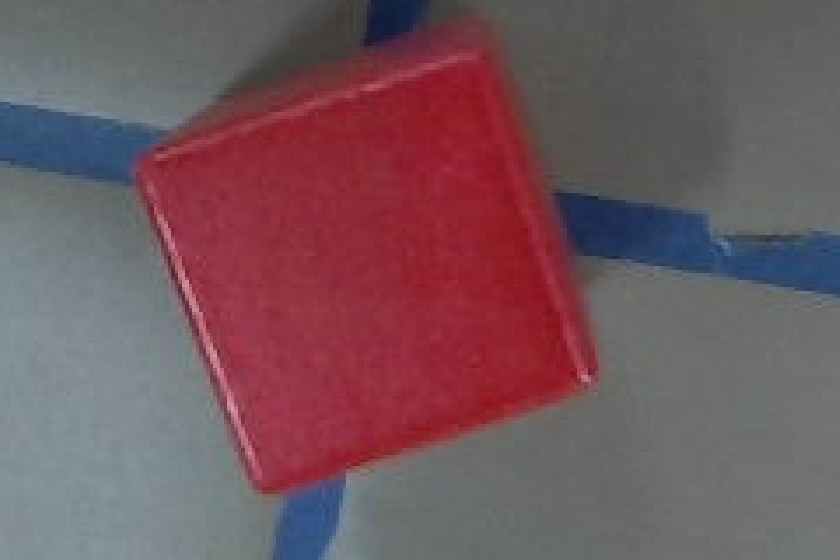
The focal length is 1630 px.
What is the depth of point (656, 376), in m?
0.266
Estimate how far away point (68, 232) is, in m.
0.262
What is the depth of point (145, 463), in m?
0.267
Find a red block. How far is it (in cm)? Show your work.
Position in the image: (358, 229)
Endpoints: (303, 76), (433, 439)
Size in pixels = sqrt((433 - 303)^2 + (439 - 76)^2) = 386 px
True size: about 5.1 cm
Distance from the camera = focal length * true size / size in pixels = 1630 * 5.1 / 386 = 21.5 cm
